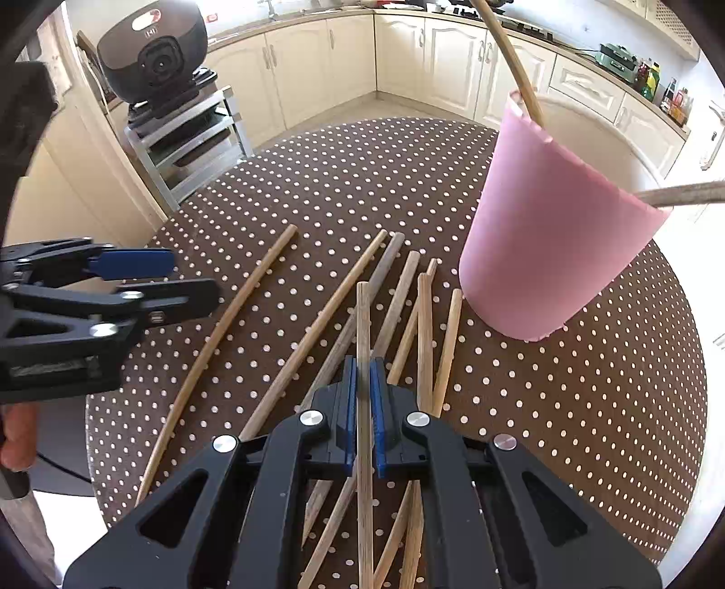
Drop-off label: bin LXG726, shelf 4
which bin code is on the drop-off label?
The bin code is LXG726.
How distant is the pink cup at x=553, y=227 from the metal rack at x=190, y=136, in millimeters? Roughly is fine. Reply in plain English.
The metal rack at x=190, y=136 and the pink cup at x=553, y=227 sit about 800mm from each other.
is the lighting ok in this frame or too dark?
Bright and well lit
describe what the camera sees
Black gripper jaws over a round table with a brown dotted cloth, several loose wooden sticks and a pink cup, with kitchen cabinets behind.
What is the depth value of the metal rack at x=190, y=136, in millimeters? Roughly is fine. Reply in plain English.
The camera sees the metal rack at x=190, y=136 at a depth of 545mm.
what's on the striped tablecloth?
It's polka-dotted, not striped; sticks and a cup are on it
